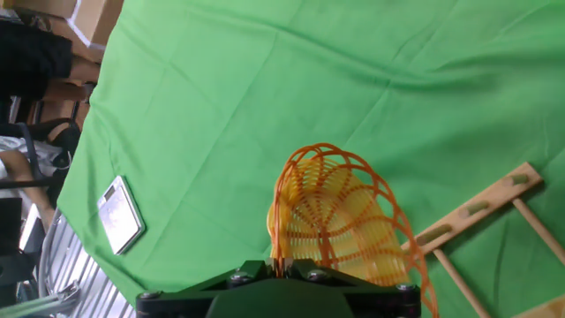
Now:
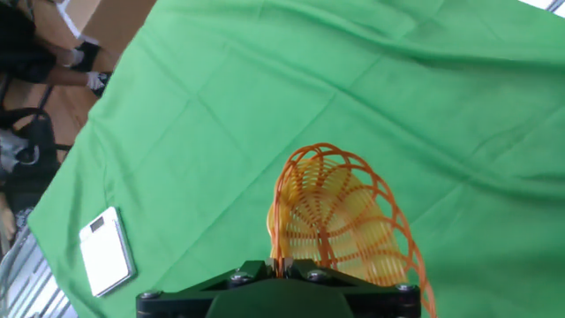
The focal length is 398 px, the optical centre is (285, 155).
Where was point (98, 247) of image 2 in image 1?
[112, 212]
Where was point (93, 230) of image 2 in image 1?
[107, 199]
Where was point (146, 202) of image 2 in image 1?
[145, 166]
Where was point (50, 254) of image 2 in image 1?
[78, 228]
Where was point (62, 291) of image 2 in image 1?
[91, 256]
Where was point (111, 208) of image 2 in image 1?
[118, 177]
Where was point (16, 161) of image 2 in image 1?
[54, 167]
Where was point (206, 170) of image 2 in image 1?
[186, 126]
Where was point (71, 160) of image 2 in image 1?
[82, 143]
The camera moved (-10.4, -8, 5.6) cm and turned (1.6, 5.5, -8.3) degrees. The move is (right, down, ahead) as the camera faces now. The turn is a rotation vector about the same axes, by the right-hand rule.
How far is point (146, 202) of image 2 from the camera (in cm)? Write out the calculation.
Match in image 1: (145, 166)
Lens distortion: small
Without the rotation = (145, 166) rotated by (-1.6, -5.5, 8.3) degrees = (100, 154)
Parallax in y = 154 - 202 = -48 px
Pixels from centre = 154 - 155 = -1 px
Depth = (focal length * move down - pixels from centre * move ahead) / parallax = (398 * (-8) - (-1) * 5.6) / (-48) = (-3184 - (-5.6)) / (-48) = -3178.4 / (-48) = 66.2 cm
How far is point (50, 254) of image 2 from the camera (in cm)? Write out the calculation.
Match in image 1: (78, 228)
Lens distortion: small
Without the rotation = (78, 228) rotated by (-1.6, -5.5, 8.3) degrees = (16, 209)
Parallax in y = 209 - 254 = -45 px
Pixels from centre = 209 - 155 = 54 px
Depth = (focal length * move down - pixels from centre * move ahead) / parallax = (398 * (-8) - 54 * 5.6) / (-45) = (-3184 - 302.4) / (-45) = -3486.4 / (-45) = 77.5 cm
